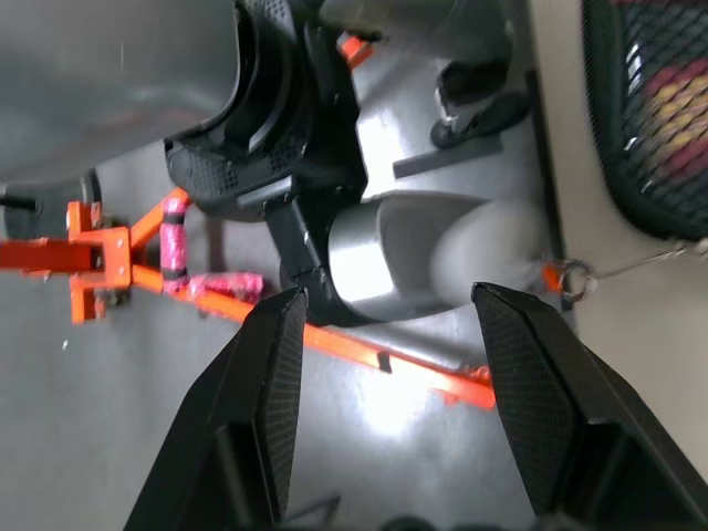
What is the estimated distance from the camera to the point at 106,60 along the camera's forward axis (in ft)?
0.463

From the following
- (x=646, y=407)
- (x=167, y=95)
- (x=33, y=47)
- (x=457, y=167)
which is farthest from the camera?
(x=457, y=167)

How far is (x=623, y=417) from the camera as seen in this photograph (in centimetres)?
6.2

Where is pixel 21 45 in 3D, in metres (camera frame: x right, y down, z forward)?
(-0.092, -0.062, 0.123)

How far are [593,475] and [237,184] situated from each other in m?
0.258

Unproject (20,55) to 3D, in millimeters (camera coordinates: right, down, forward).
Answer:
(-93, -60, 124)

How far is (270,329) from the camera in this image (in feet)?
0.266

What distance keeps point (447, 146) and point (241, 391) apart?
0.870m

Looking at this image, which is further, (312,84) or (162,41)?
(312,84)

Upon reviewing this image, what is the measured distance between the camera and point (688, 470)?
60mm

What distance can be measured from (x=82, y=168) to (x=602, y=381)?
0.194m

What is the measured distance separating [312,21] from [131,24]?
173mm

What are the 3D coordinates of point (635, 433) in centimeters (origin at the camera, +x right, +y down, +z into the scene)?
(4.0, 2.4, 6.1)

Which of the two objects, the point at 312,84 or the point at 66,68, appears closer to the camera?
the point at 66,68

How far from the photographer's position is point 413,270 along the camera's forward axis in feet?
0.969

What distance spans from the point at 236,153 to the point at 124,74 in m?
0.112

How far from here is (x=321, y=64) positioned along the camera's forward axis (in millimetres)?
271

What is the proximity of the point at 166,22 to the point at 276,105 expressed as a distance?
0.327ft

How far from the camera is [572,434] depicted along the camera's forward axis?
0.063m

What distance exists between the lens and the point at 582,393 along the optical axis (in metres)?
0.065

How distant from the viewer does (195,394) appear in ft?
0.231

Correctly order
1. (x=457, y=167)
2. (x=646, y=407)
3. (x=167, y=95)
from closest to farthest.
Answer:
(x=646, y=407) < (x=167, y=95) < (x=457, y=167)

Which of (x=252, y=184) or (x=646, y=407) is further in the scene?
(x=252, y=184)
